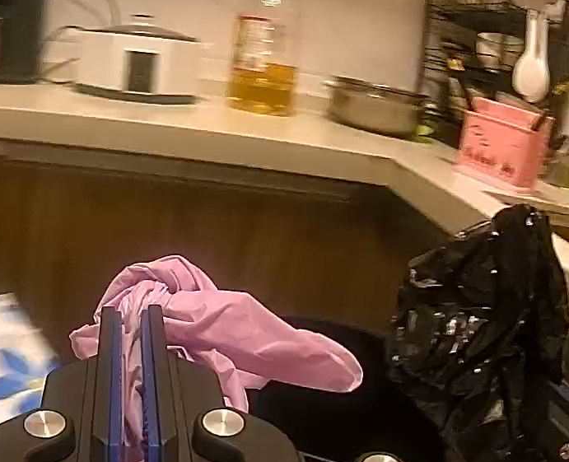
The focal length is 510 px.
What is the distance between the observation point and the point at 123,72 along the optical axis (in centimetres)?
91.9

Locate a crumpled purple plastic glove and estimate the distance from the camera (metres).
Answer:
(217, 330), 0.129 metres

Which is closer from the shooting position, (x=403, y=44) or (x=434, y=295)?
(x=434, y=295)

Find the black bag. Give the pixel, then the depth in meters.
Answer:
(481, 322), 0.162 meters

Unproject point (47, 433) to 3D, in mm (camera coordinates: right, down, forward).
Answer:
(-36, 34, 71)

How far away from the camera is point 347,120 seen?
3.963ft

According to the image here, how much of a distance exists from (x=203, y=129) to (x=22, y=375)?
48.1cm

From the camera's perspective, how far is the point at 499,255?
15.9 centimetres

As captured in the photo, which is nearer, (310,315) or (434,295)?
(434,295)

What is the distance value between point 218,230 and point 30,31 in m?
0.628

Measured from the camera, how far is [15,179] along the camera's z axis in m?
0.726

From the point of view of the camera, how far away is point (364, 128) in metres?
1.193

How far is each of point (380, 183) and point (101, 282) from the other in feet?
1.649

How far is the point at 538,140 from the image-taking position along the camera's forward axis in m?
0.785

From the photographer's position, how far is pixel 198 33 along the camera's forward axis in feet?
4.030

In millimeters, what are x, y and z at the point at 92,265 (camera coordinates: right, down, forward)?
(-318, 60, 806)

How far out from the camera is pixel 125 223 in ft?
2.613

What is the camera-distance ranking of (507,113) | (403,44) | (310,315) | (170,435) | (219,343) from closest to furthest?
1. (170,435)
2. (219,343)
3. (507,113)
4. (310,315)
5. (403,44)

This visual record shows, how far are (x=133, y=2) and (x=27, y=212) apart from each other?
68.9 centimetres
